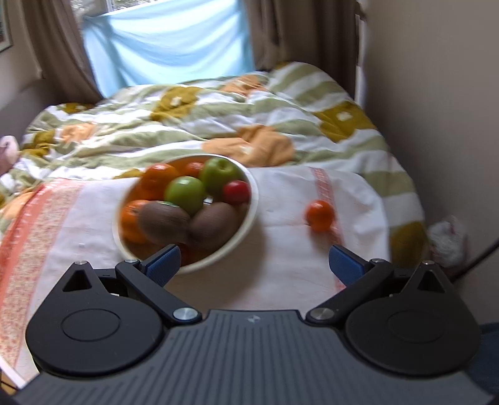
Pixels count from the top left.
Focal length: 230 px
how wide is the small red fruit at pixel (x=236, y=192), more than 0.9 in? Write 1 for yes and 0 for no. 1
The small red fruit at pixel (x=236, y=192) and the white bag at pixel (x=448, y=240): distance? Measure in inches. ~25.5 in.
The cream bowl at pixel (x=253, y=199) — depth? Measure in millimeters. ~283 mm.
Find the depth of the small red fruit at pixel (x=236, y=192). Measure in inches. ~11.0 in.
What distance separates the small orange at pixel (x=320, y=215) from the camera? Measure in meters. ~0.269 m.
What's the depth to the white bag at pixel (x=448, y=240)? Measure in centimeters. ~49.1 cm.
